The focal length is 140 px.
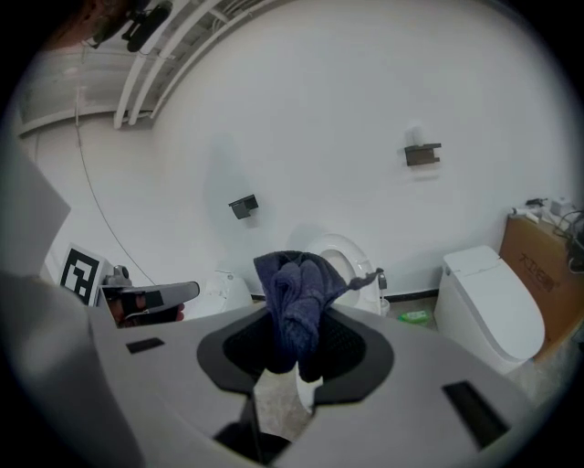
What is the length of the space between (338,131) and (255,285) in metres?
1.503

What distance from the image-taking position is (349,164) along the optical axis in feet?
2.206

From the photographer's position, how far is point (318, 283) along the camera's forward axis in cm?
8.9

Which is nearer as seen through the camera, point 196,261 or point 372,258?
point 372,258

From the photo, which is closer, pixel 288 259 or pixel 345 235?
pixel 288 259

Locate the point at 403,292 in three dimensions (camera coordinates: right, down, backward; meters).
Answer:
(0.849, 0.441, -0.861)

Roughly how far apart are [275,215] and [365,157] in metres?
0.671

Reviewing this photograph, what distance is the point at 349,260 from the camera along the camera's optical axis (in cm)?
54.3

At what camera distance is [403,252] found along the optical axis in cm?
75.4

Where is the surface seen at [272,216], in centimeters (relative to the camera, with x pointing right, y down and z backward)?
(-15.8, -13.7, -97.6)

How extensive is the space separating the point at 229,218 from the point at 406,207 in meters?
1.290

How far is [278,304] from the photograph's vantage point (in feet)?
0.278

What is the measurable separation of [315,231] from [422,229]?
68.0cm

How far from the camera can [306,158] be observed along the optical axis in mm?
735

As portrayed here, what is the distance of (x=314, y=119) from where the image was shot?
24.43 inches

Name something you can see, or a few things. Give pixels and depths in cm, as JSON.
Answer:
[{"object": "toilet", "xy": [346, 261], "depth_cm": 58.6}, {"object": "bunched cloth", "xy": [297, 306], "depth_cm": 7.9}]

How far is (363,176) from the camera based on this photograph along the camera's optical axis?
674 mm

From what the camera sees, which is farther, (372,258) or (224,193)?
(224,193)
